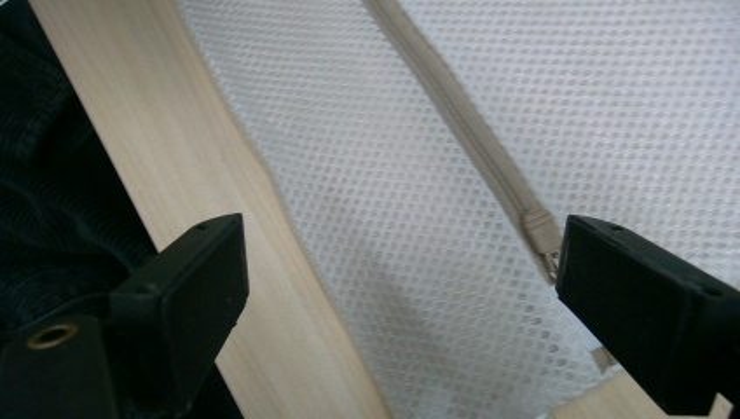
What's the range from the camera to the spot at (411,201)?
That's 15.1 cm.
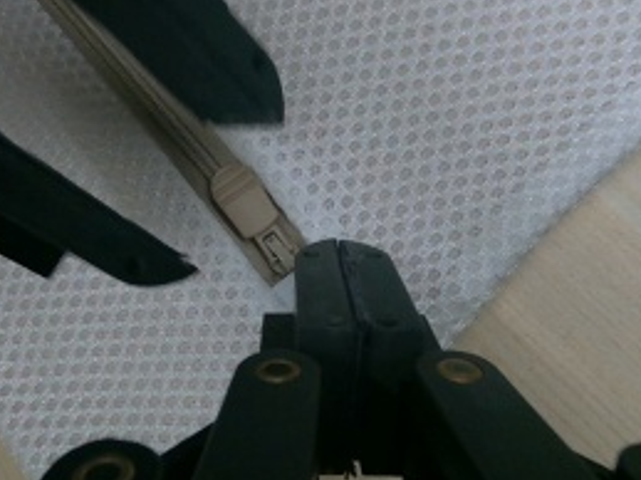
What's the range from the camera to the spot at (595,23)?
That's 12.7 cm.
